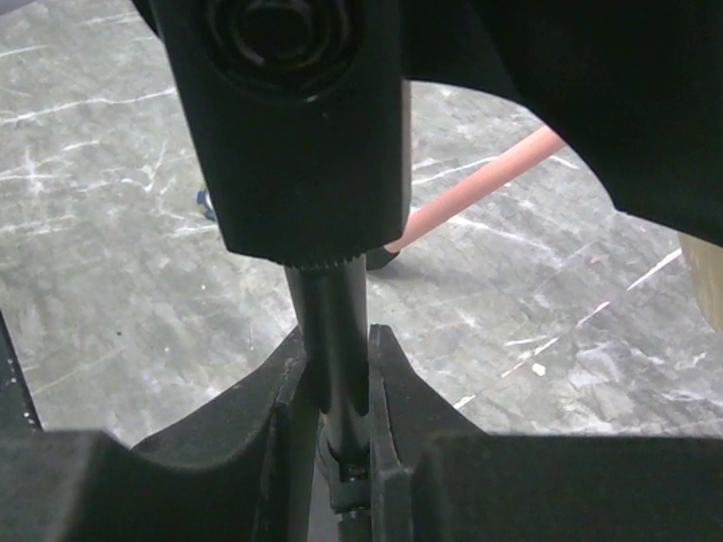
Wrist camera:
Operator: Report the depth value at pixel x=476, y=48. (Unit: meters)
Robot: 0.060 m from the camera.
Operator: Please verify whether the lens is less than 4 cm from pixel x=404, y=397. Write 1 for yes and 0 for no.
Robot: 0
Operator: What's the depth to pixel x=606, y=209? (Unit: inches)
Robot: Looks like 14.7 in.
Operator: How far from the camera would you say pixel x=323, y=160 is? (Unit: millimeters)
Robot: 66 mm.
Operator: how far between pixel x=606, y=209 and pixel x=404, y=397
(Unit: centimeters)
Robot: About 32.2 cm.
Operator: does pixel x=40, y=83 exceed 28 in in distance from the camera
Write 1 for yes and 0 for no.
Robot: 0
